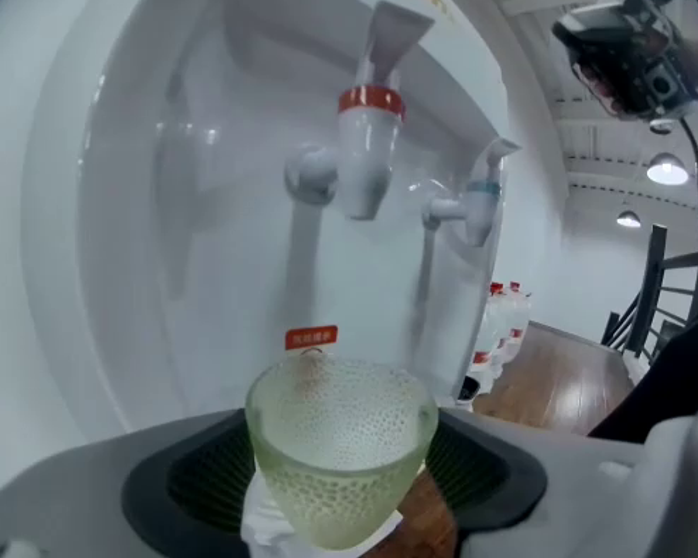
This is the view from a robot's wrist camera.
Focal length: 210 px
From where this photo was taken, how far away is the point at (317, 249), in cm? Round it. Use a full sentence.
The point at (317, 249) is at a depth of 14 centimeters.
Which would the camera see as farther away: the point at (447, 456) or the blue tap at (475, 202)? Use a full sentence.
Of the point at (447, 456) and the blue tap at (475, 202), the more distant from the viewpoint is the blue tap at (475, 202).
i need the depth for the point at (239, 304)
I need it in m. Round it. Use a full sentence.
The point at (239, 304) has a depth from the camera of 0.12 meters.
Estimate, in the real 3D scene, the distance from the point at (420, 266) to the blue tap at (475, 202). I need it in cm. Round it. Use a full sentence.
The actual distance between the point at (420, 266) and the blue tap at (475, 202) is close to 7 centimeters.
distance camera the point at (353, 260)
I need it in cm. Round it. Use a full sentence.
The distance from the camera to the point at (353, 260) is 16 centimeters.
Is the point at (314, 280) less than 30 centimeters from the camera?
yes
